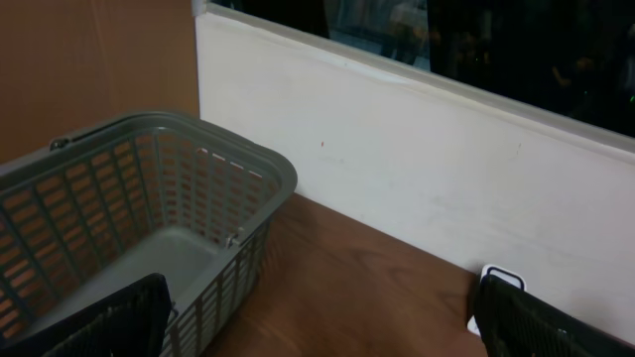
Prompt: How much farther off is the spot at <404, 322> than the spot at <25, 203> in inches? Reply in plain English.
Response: 8.7 inches, approximately.

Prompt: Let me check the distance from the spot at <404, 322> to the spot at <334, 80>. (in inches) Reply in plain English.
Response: Just about 19.3 inches.

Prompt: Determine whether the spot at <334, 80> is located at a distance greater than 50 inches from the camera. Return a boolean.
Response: false

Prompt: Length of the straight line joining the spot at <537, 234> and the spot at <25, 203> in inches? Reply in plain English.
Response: I get 32.7 inches.

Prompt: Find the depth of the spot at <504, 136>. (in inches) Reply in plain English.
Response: 22.1 inches.

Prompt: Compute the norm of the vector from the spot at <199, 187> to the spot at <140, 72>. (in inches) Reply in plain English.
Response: roughly 10.4 inches

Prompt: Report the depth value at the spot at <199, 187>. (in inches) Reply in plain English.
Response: 22.7 inches, roughly.

